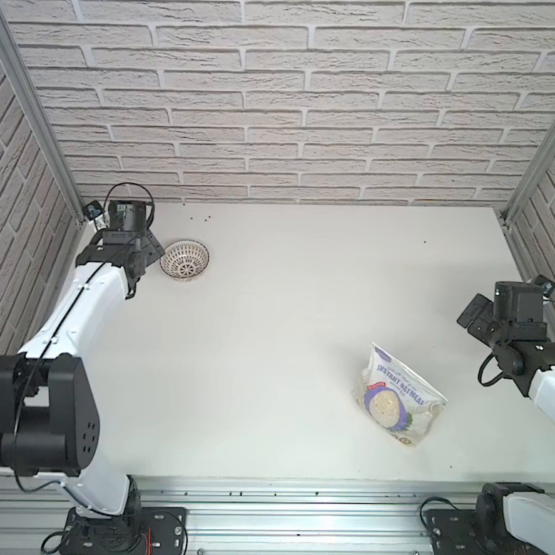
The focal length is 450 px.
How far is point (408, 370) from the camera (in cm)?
72.4
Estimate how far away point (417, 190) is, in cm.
121.2
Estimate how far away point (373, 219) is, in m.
1.234
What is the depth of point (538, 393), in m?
0.570
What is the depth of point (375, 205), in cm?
125.3
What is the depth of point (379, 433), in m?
0.851
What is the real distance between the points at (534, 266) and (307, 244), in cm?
58.8
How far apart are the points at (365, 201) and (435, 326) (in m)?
0.388
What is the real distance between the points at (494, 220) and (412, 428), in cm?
69.6
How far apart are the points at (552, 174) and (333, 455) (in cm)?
84.5
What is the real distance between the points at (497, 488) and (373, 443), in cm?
22.8
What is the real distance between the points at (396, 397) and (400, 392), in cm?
1.5
